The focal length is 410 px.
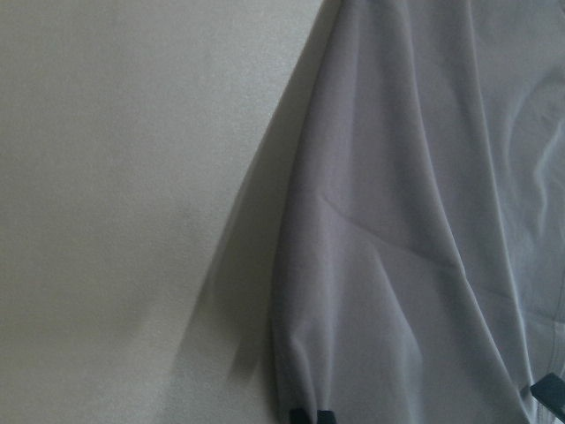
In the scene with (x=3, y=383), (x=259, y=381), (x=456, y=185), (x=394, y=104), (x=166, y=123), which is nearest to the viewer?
(x=3, y=383)

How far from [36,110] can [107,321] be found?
7.9 cm

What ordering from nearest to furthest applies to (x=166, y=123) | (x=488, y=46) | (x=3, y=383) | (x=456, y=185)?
(x=3, y=383) < (x=166, y=123) < (x=456, y=185) < (x=488, y=46)

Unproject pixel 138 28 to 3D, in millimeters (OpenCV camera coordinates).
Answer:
(-57, -73, 161)

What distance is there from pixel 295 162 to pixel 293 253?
0.045 m

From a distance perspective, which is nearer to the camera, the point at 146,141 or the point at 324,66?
the point at 146,141

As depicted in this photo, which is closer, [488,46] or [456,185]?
[456,185]

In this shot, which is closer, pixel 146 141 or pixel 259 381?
pixel 146 141

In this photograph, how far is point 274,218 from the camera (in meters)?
0.195

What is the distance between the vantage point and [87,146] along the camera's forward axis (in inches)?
5.94

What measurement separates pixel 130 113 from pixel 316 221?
94mm

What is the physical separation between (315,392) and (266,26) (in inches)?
6.54

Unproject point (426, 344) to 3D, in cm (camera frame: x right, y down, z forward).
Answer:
(8.8, 8.0, 25.2)

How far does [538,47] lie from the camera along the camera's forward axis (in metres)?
0.335

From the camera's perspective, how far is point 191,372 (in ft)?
0.565

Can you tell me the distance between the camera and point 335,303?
8.17 inches

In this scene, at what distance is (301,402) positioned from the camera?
0.172 m

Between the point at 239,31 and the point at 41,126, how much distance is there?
0.305ft

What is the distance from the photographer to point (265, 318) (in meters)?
0.192

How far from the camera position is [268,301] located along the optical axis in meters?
0.193

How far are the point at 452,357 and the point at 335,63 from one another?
0.644 feet

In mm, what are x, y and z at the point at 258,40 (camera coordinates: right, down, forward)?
(-11, -81, 190)

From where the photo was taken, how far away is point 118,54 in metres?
0.157
